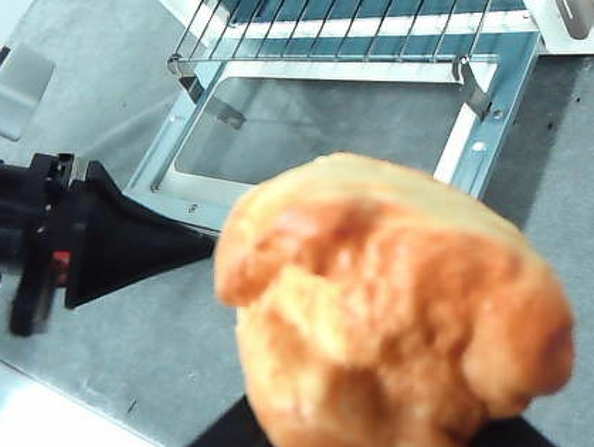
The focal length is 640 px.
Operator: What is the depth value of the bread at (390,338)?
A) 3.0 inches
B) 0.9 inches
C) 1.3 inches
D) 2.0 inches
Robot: A)
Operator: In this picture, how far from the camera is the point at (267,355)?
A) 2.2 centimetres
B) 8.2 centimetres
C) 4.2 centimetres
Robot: B)
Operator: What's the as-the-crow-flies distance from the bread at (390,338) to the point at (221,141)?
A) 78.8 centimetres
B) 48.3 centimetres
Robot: B)
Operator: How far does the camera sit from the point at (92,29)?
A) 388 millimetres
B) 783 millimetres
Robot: B)
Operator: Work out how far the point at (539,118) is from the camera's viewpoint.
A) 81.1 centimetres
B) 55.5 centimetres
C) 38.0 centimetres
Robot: C)
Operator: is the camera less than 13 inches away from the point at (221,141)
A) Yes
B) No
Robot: B)
